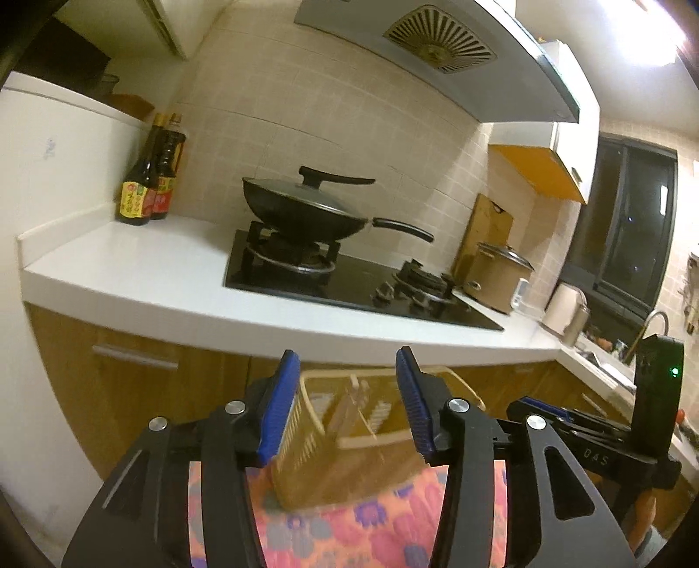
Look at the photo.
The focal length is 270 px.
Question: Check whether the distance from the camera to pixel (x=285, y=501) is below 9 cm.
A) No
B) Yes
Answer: A

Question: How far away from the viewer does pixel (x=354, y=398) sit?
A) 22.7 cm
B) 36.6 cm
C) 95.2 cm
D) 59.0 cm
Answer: A

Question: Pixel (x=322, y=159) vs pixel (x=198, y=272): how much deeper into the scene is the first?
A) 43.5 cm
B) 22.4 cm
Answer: A

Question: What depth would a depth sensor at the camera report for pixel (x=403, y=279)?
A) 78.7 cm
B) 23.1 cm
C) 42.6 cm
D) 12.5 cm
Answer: A

